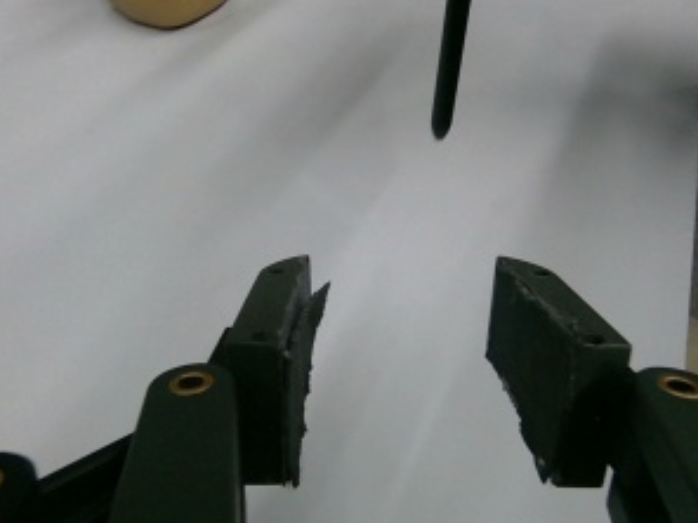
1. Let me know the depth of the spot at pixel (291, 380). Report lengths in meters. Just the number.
0.078
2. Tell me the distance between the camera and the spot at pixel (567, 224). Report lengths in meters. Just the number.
0.257
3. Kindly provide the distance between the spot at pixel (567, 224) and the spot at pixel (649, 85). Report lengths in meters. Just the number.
0.155
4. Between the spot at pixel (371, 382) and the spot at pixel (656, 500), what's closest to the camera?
spot at pixel (656, 500)
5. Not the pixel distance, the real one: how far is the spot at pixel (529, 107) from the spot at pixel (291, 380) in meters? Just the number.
0.284
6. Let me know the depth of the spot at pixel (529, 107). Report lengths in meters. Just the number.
0.310
